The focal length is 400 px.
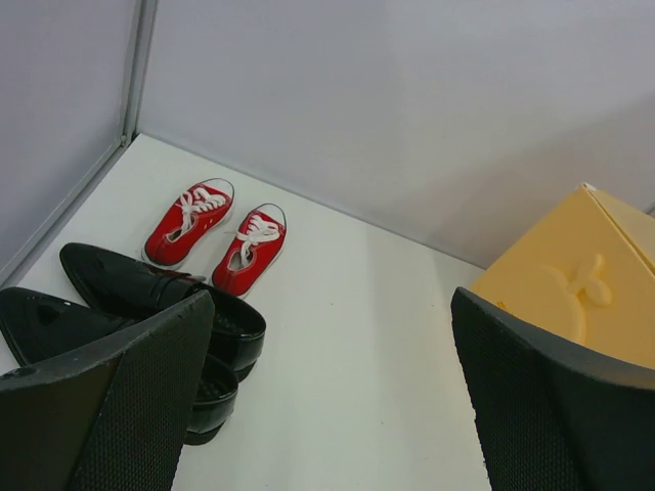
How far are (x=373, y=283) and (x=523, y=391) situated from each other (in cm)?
74.7

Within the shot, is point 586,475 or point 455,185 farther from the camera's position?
point 455,185

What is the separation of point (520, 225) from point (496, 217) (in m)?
0.070

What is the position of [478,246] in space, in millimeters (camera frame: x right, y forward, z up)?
(384, 1057, 3)

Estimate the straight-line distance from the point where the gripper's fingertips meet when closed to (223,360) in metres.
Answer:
0.409

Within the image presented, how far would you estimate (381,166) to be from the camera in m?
0.908

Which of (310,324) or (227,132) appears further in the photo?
(227,132)

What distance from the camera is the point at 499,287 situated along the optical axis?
824mm

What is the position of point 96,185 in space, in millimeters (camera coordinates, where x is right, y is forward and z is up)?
(-411, 692, 107)

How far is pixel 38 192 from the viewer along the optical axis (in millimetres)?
583

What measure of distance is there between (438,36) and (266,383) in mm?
668

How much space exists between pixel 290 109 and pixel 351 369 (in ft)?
1.723

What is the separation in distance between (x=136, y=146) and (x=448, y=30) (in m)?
0.639

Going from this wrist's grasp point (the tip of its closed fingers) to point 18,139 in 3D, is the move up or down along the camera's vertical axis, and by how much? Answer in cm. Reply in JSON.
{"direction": "up", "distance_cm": 15.0}

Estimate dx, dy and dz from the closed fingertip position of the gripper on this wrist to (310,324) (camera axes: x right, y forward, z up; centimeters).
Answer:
(-3.7, 53.8, -11.4)

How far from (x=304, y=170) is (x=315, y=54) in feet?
0.828

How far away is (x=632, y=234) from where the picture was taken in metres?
0.631

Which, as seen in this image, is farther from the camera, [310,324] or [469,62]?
[469,62]

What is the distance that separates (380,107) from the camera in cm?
81.9

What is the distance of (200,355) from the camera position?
13.6 cm

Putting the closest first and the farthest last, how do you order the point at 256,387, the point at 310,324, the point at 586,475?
the point at 586,475, the point at 256,387, the point at 310,324

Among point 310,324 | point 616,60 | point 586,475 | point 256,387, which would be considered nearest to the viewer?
point 586,475

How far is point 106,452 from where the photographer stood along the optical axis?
8.0 centimetres

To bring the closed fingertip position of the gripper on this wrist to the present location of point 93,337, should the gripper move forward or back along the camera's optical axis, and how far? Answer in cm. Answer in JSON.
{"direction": "forward", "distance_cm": 29.8}

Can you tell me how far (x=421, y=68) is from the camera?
0.767 meters

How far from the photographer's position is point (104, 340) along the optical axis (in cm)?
9.6

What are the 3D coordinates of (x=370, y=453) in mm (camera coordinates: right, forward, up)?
(55, 574, -297)
